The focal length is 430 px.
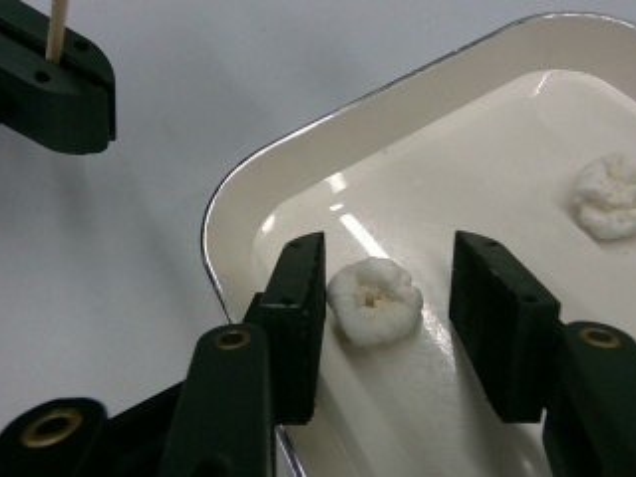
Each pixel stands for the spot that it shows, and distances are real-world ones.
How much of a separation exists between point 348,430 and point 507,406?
1.73 inches

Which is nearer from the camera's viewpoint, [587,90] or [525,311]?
[525,311]

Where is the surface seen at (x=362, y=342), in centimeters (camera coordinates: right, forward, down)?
(1.1, 10.4, 2.5)

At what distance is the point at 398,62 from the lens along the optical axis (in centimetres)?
17.0

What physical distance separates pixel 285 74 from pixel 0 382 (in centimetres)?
14.2

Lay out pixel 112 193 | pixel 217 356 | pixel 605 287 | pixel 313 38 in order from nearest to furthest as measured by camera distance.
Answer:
pixel 217 356 < pixel 605 287 < pixel 112 193 < pixel 313 38

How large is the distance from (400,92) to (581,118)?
6.1 cm

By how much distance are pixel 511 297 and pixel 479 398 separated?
4.3 centimetres

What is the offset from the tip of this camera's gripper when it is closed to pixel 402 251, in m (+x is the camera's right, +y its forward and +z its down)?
(0.007, 0.012, -0.003)

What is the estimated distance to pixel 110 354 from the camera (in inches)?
5.02

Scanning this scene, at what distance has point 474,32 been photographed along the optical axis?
17.1 centimetres

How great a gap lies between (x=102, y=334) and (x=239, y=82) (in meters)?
0.11

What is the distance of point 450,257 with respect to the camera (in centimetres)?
11.9

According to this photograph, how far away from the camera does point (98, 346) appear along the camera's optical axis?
12.9cm

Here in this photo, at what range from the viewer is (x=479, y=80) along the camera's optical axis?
0.473ft

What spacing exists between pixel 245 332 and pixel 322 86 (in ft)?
0.42

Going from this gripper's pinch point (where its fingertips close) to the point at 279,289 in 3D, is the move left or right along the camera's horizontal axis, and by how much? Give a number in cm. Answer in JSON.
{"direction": "left", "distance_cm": 2.5}

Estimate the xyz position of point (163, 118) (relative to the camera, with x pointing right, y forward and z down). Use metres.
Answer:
(-0.061, 0.179, -0.048)

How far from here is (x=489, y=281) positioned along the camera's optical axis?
0.07 metres

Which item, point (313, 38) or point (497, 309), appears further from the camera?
point (313, 38)

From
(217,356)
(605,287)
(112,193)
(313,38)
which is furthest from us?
(313,38)

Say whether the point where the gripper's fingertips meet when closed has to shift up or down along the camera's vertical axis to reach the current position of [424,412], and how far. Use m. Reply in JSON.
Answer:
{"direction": "down", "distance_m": 0.035}

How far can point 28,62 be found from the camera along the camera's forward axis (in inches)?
3.82

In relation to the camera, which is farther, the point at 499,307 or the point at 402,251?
the point at 402,251

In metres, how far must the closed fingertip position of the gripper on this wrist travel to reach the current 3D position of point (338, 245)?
0.02

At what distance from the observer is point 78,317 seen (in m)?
0.14

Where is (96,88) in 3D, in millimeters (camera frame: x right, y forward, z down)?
(-50, 101, -34)
